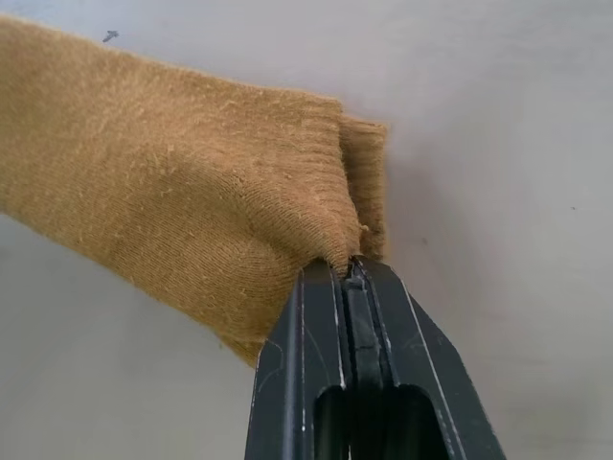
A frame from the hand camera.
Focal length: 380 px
Estimate the camera's range to point x=379, y=360.
(1) 0.041 m
(2) 0.061 m
(2)
Find the real distance, not the image one, between point x=272, y=139 and point x=185, y=231.
(1) 0.160 m
(2) 0.333 m
(3) 0.077 m
(4) 0.037 m
(4)
What's the camera depth reading for point x=272, y=139?
(1) 0.157 m
(2) 0.112 m
(3) 0.080 m
(2)
